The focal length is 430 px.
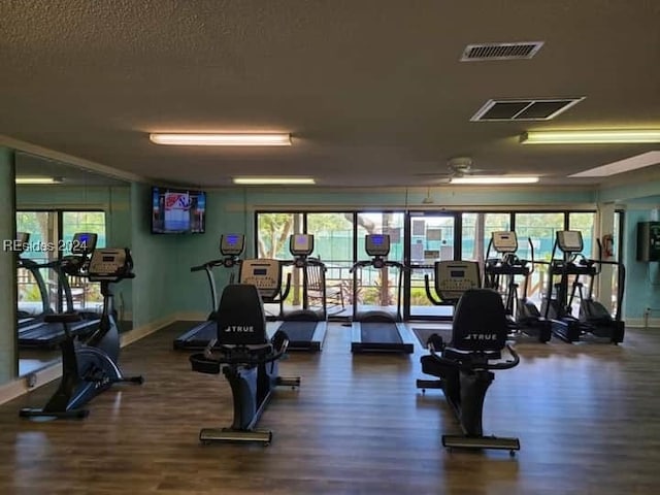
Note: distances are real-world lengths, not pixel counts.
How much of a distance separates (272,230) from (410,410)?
16.7ft

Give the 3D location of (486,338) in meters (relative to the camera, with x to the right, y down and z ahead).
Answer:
(1.21, 0.70, 3.31)

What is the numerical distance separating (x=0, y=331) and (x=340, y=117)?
386 cm

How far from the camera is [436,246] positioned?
8.16 metres

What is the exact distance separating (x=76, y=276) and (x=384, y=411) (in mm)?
3806

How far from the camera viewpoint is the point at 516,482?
284cm

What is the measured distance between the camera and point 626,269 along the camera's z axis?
7758mm

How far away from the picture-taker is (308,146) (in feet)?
14.4

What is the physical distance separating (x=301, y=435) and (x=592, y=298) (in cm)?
633

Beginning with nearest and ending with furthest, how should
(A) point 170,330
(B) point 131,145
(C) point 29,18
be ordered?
(C) point 29,18 < (B) point 131,145 < (A) point 170,330

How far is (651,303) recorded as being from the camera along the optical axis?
25.4 feet

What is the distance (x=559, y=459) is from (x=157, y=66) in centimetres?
370

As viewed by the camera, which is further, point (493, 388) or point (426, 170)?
point (426, 170)

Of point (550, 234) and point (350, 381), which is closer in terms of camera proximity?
point (350, 381)

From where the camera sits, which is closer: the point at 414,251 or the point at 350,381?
the point at 350,381

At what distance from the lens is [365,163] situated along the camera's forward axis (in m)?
5.41

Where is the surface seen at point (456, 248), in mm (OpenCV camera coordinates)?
(2384, 10, 8094)

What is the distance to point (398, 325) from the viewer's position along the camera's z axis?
721 centimetres

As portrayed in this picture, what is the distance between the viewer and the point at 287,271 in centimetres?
845

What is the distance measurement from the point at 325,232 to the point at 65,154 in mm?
4534

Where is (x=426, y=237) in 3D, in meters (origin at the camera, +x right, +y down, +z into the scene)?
(1.84, -0.19, 8.18)

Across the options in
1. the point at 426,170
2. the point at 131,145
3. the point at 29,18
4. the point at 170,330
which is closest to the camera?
the point at 29,18

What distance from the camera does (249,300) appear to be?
340 centimetres
